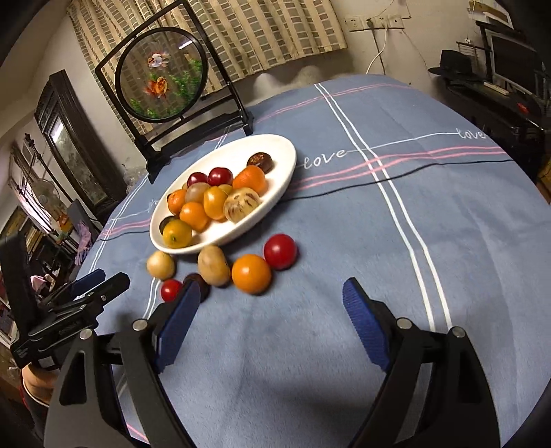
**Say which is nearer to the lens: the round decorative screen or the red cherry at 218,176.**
That would be the red cherry.

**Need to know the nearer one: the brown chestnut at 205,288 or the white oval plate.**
The brown chestnut sits closer.

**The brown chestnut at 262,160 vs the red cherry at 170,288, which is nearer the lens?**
The red cherry is closer to the camera.

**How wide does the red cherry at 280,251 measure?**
Something like 0.031 metres.

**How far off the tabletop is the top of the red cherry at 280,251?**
It reaches 0.022 metres.

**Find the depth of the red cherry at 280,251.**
0.186 metres.

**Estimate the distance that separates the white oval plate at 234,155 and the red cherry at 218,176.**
I get 0.099 metres.

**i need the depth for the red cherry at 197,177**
The red cherry at 197,177 sits about 0.326 metres away.

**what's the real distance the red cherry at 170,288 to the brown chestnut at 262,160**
I'd say 0.215 metres.

